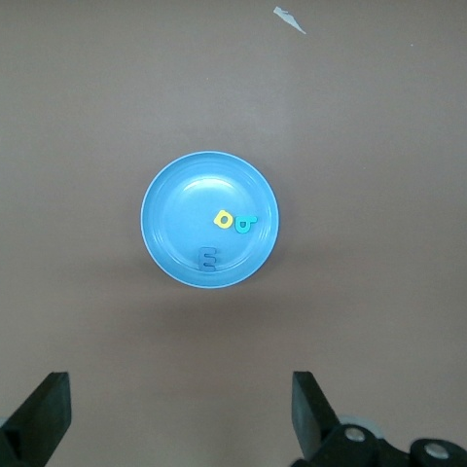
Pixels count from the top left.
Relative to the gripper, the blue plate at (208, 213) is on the right.
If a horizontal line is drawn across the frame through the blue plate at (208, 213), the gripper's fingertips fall below it.
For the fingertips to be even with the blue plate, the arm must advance 15.8in.
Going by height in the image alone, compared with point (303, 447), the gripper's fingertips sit higher.
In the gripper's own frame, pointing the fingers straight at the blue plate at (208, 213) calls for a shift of 0.5in right and 2.5in up.
